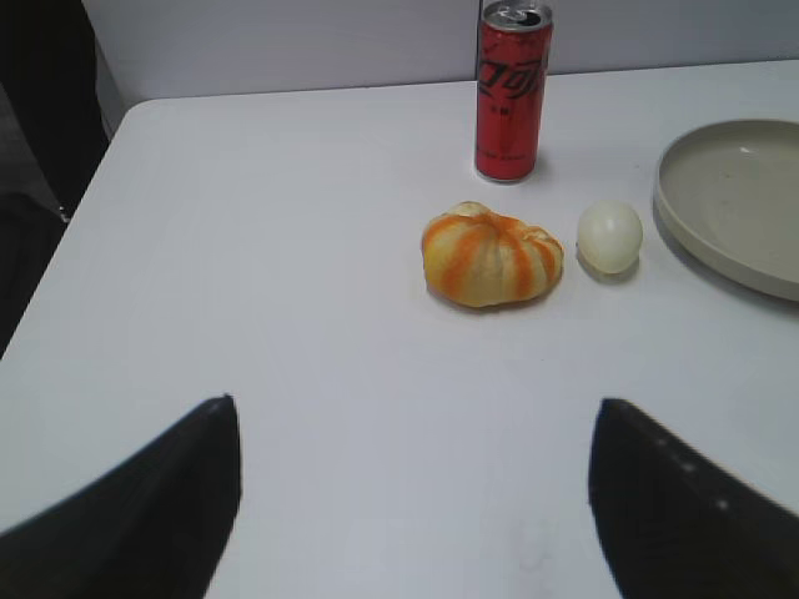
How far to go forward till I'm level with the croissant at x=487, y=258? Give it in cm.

28 cm.

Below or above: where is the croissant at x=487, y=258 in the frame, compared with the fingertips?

Above.

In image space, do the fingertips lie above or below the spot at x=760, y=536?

Above.

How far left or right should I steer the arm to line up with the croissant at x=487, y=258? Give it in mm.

Right: 52 mm.

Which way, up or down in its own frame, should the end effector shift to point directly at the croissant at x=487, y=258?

Down.

